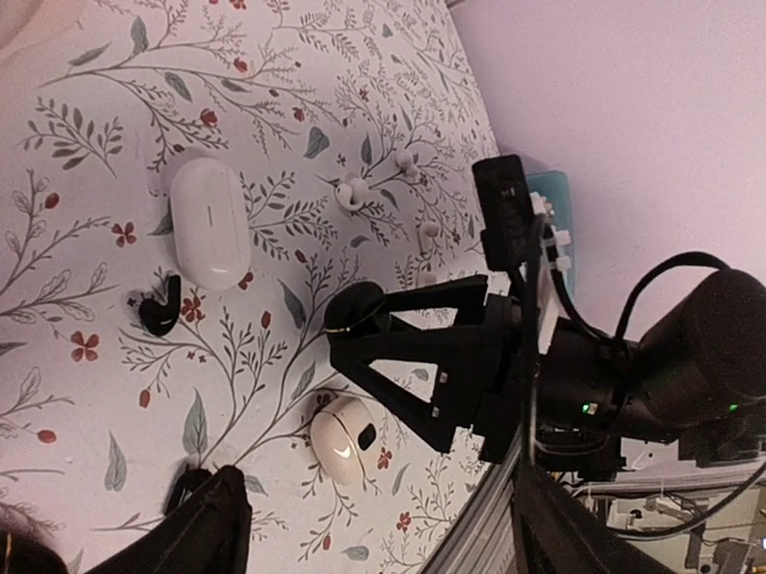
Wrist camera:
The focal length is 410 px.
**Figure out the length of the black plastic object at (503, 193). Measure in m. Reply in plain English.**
Best guess, 0.052 m.

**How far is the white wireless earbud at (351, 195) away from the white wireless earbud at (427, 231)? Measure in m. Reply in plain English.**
Roughly 0.121 m.

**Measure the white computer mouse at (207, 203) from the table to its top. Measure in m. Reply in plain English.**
I'd say 0.024 m.

